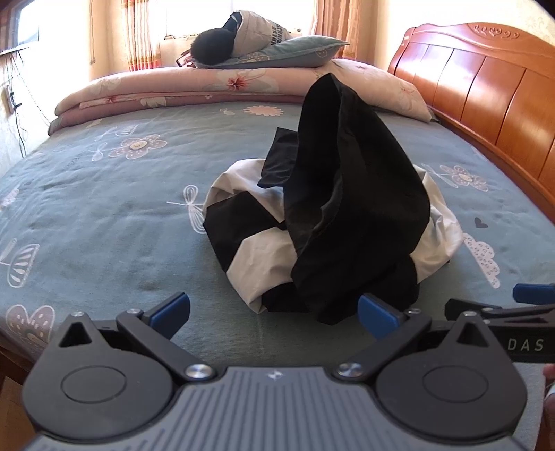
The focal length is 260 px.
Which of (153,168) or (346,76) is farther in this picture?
(346,76)

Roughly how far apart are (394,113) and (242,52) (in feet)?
2.533

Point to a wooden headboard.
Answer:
[486, 97]

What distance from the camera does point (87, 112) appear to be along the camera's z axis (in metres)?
0.907

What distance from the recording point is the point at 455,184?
565mm

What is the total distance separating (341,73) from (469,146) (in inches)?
26.02

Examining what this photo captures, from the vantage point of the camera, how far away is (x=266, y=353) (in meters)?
0.251

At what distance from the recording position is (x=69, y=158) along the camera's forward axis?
0.606 metres

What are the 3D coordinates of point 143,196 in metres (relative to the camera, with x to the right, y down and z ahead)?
(-0.260, -0.068, 0.453)

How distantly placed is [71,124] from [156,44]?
1625mm

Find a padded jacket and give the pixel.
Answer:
(250,31)

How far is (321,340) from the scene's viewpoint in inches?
10.32

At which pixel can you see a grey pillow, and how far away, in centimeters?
(284, 52), 92.4 centimeters

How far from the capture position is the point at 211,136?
68.6cm

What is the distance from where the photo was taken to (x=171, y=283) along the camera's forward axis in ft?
1.021

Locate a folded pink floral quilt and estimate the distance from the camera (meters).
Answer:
(194, 86), 0.932 meters

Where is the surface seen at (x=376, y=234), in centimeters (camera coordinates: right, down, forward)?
(9.6, 0.4, 22.9)

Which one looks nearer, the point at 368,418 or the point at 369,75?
the point at 368,418

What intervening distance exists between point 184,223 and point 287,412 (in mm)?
386

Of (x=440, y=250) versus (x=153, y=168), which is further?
(x=153, y=168)

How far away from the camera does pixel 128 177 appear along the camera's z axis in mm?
504

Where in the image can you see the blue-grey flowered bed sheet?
(103, 207)
